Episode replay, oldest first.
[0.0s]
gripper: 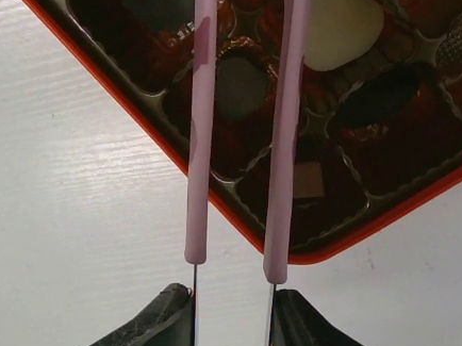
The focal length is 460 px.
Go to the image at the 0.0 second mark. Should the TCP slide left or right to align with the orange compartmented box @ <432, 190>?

right

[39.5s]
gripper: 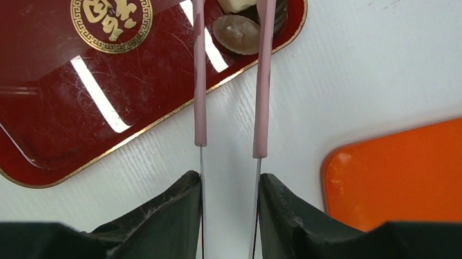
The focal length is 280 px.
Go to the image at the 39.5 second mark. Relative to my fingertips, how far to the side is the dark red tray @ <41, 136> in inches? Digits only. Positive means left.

5.5

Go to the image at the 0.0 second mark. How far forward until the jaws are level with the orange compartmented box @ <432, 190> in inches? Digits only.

1.7

